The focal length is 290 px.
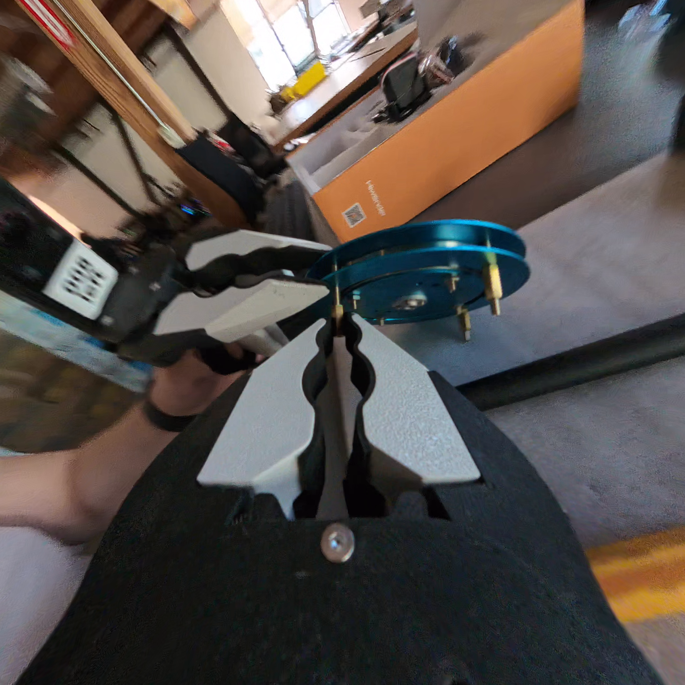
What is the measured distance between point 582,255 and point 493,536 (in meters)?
0.204

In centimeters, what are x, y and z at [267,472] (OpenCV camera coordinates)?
(-1.7, 3.0, 6.5)

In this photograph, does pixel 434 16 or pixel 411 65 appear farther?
pixel 434 16

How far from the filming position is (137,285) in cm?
18.6

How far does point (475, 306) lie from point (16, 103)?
244.49 inches

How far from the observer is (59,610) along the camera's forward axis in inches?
9.31

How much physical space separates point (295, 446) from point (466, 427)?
0.045 metres

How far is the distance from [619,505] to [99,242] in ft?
15.774

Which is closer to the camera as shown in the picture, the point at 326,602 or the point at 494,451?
the point at 326,602

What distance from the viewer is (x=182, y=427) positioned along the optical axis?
257mm

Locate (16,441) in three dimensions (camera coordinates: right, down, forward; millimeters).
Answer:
(-1899, 579, 1674)

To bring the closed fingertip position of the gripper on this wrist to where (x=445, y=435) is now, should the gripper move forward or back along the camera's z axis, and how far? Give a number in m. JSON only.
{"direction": "back", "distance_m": 0.079}

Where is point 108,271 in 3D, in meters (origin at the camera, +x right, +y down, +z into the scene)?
(-0.158, -0.048, 0.195)

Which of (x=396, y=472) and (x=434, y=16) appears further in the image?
(x=434, y=16)

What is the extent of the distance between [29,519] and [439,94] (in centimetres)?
63.4

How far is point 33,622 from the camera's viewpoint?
8.61 inches

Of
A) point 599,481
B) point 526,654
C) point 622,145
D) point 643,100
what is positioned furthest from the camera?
point 643,100

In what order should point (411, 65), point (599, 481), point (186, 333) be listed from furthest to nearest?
point (411, 65), point (186, 333), point (599, 481)

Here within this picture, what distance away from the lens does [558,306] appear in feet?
0.565

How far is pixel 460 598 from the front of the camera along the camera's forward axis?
4.4 centimetres

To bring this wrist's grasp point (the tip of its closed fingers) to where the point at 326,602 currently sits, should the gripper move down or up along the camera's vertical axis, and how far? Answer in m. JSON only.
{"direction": "down", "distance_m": 0.052}

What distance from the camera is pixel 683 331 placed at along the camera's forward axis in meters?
0.120

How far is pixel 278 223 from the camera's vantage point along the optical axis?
0.542 meters

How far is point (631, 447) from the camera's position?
0.117 metres

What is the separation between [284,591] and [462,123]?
1.221 ft

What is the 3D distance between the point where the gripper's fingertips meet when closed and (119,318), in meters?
0.139

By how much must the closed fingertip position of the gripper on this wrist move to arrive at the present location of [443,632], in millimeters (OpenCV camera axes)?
(16, 54, -112)
